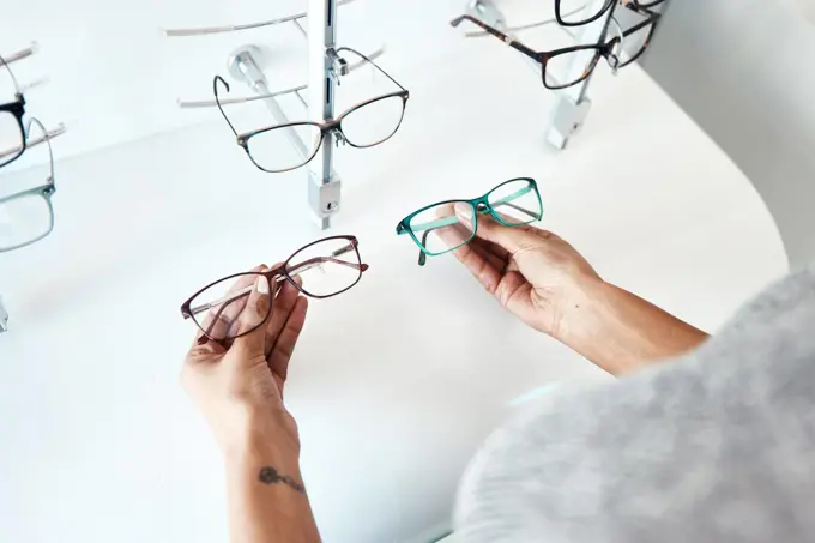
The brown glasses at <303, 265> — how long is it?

13 centimeters

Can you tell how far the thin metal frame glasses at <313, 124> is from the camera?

74 centimeters

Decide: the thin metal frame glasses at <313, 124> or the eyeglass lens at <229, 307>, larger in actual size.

the thin metal frame glasses

